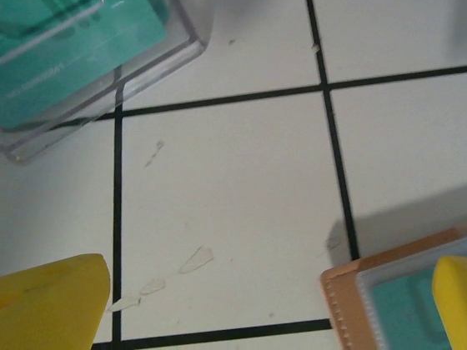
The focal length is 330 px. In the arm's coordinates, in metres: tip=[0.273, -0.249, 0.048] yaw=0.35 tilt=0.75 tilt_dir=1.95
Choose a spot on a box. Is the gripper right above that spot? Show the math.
Box: at (75, 33)
Spot straight below the gripper: (272, 265)
Offset right in the picture ≈ -0.082 m
Offset up in the picture ≈ 0.094 m
Picture right, in the arm's axes = (cos(yaw), sin(yaw)) = (cos(0.35), sin(0.35)) = (0.939, 0.343)
Picture up, in the arm's axes = (-sin(yaw), cos(yaw)) = (-0.343, 0.939)
Move = offset right · picture right + offset up · picture up = -0.082 · (0.939, 0.343) + 0.094 · (-0.343, 0.939) = (-0.109, 0.060) m
Goal = tip + move = (0.273, -0.249) + (-0.109, 0.060) = (0.164, -0.189) m
Length of the move = √((-0.109)² + 0.060²) = 0.124 m
Lined up (within 0.02 m)? 0.124 ≥ 0.02, so no
